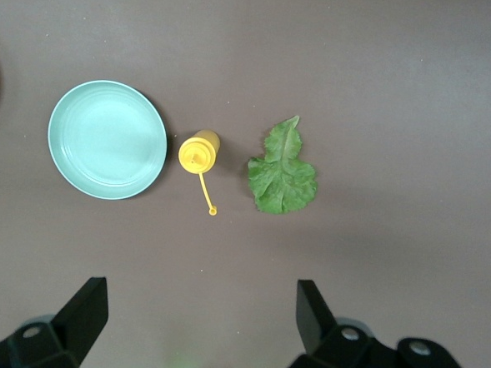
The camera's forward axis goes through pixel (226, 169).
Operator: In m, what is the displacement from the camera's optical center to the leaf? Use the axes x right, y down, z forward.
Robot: (0.097, 0.025, 0.555)
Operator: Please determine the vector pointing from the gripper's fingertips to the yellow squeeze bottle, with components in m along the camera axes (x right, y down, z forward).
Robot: (-0.022, -0.083, 0.238)
